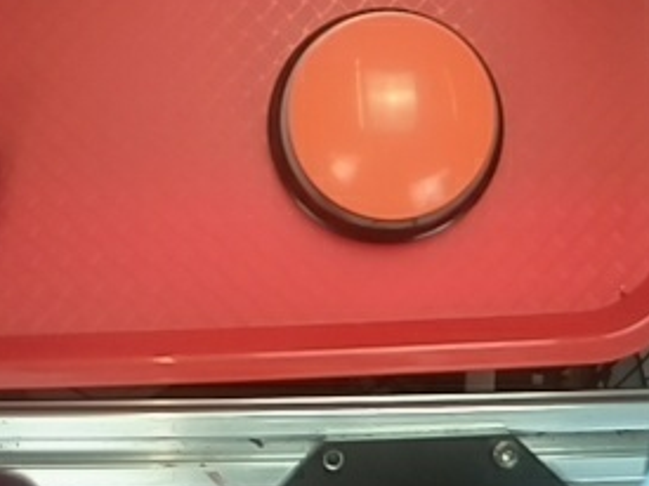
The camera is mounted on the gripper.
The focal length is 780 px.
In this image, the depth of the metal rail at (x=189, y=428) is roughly 28 cm.
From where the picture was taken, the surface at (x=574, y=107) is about 29 cm away.
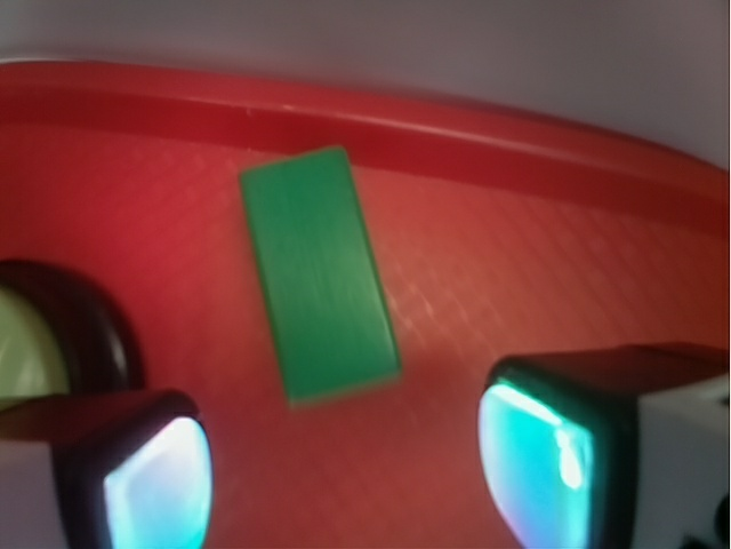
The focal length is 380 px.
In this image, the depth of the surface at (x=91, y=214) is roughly 13 cm.
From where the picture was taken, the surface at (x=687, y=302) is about 12 cm away.
